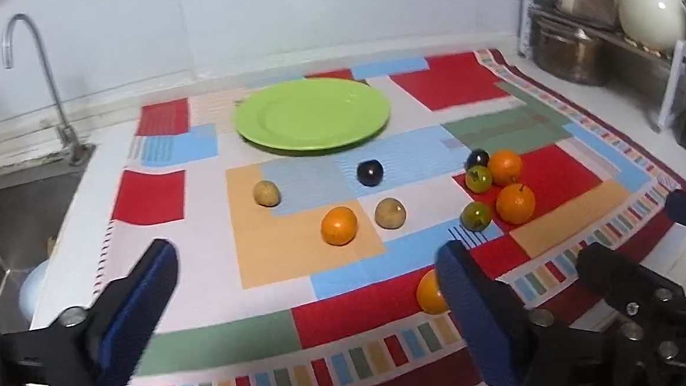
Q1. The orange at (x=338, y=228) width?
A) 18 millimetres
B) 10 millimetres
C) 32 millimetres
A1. C) 32 millimetres

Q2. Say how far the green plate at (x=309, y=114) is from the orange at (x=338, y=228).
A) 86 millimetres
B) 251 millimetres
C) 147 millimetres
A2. B) 251 millimetres

